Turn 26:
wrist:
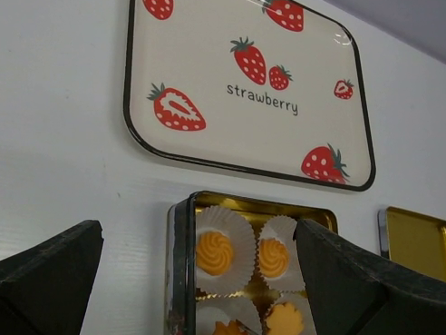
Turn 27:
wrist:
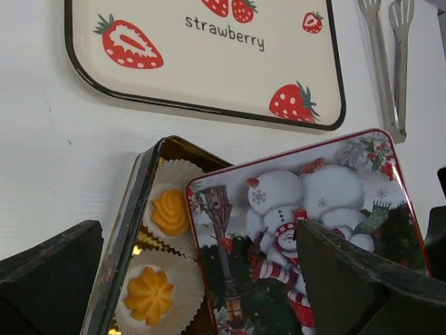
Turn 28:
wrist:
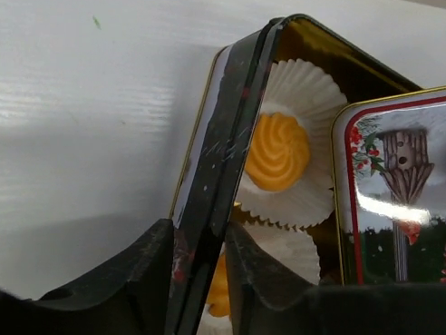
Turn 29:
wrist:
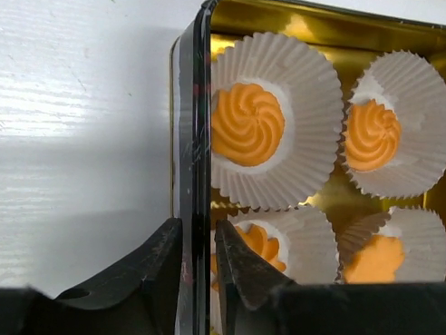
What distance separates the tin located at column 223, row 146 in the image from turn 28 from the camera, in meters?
0.133 m.
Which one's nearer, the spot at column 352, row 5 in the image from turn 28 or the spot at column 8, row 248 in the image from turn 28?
The spot at column 8, row 248 in the image from turn 28.
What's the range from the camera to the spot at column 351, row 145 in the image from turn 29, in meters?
0.194 m.
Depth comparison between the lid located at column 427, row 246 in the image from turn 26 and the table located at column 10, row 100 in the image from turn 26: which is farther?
The lid.
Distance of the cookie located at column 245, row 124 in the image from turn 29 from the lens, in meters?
0.169 m.
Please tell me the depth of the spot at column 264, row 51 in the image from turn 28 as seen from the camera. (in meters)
0.132 m.
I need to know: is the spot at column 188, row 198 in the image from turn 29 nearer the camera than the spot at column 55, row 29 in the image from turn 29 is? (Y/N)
Y.
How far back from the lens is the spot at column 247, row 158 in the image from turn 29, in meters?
0.175 m.
